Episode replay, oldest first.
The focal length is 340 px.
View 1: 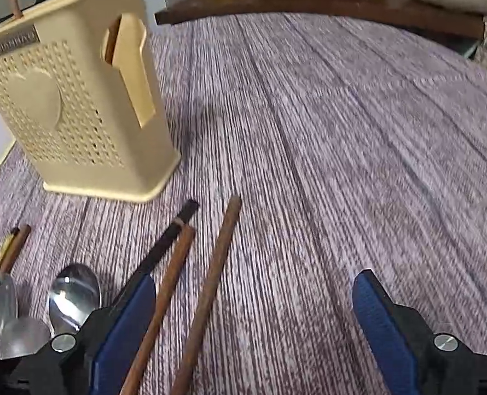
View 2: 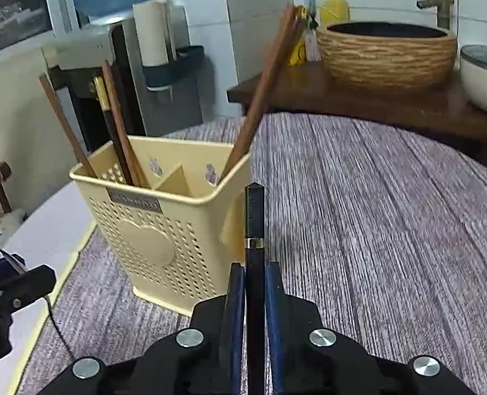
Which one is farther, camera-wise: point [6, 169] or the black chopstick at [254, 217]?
point [6, 169]
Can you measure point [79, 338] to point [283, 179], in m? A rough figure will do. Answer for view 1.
0.19
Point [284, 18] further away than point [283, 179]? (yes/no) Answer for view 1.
yes
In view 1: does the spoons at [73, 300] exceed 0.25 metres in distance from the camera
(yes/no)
no
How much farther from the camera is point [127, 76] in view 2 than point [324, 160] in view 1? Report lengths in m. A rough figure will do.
0.55
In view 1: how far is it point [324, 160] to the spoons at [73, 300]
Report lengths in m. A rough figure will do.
0.20
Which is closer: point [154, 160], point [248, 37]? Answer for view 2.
point [154, 160]
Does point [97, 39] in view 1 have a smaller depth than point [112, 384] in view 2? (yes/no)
no
